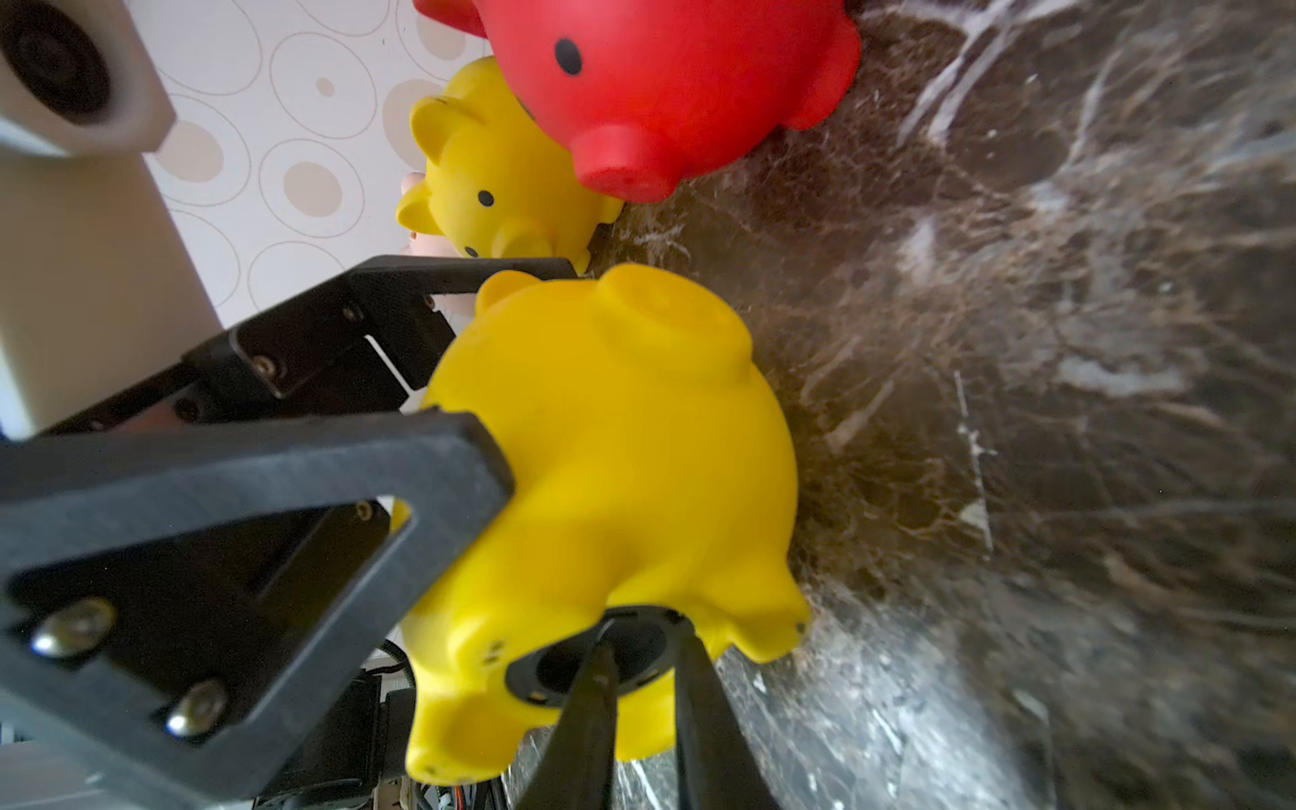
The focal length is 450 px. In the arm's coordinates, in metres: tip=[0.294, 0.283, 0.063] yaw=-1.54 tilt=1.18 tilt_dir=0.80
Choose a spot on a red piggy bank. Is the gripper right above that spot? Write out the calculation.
Red piggy bank: at (659, 86)
Spot straight below the gripper: (648, 661)
Offset right in the picture ~ 0.016 m
Offset up in the picture ~ 0.123 m
Picture right, in the arm's axes = (cos(yaw), sin(yaw)) = (cos(-1.54), sin(-1.54)) = (0.031, -1.000)
Picture up, in the arm's axes = (-sin(yaw), cos(yaw)) = (1.000, 0.031)
Move = offset right * picture right + offset up * picture up = 0.016 * (0.031, -1.000) + 0.123 * (1.000, 0.031) = (0.123, -0.012) m
New position = tip + move = (0.294, 0.283) + (0.123, -0.012) = (0.417, 0.271) m
Distance to move = sqrt(0.123**2 + (-0.012)**2) = 0.124 m
Lined up (within 0.02 m)? 0.124 >= 0.02, so no
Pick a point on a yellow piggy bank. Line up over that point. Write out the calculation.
Yellow piggy bank: at (501, 195)
Spot straight below the gripper: (648, 661)
Offset right in the picture ~ -0.109 m
Offset up in the picture ~ 0.172 m
Picture right, in the arm's axes = (cos(yaw), sin(yaw)) = (cos(-1.54), sin(-1.54)) = (0.031, -1.000)
Picture up, in the arm's axes = (-sin(yaw), cos(yaw)) = (1.000, 0.031)
Move = offset right * picture right + offset up * picture up = -0.109 * (0.031, -1.000) + 0.172 * (1.000, 0.031) = (0.169, 0.114) m
New position = tip + move = (0.294, 0.283) + (0.169, 0.114) = (0.463, 0.397) m
Distance to move = sqrt(0.169**2 + 0.114**2) = 0.204 m
Lined up to begin with (within 0.02 m)? 0.204 >= 0.02, so no
